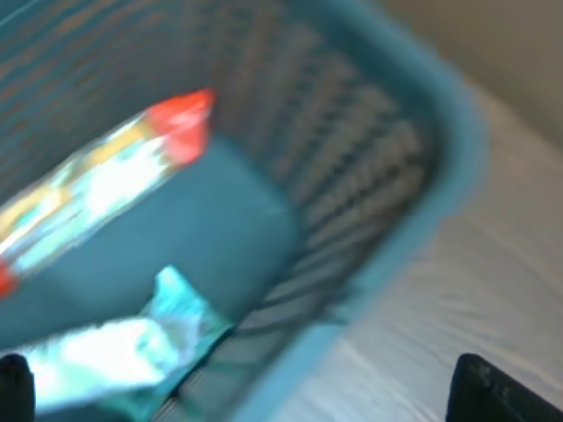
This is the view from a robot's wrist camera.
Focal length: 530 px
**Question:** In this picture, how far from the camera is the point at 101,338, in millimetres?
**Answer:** 424 mm.

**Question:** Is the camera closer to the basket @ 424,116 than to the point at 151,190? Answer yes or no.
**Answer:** Yes.

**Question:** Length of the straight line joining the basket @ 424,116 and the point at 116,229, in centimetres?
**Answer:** 31.8 cm.

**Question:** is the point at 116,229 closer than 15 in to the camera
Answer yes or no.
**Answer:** No.

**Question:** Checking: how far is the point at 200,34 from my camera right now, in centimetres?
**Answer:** 45.6 cm.

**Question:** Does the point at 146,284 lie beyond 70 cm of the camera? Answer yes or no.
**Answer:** No.

